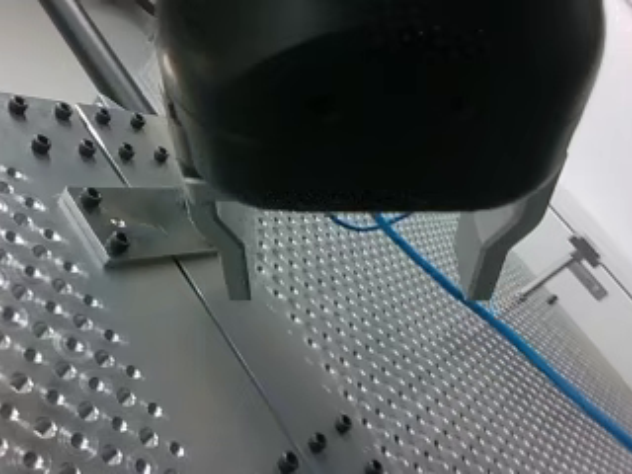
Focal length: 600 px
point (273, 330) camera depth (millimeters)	368
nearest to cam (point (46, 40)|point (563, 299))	point (46, 40)
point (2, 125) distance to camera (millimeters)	322
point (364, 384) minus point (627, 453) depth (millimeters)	-283
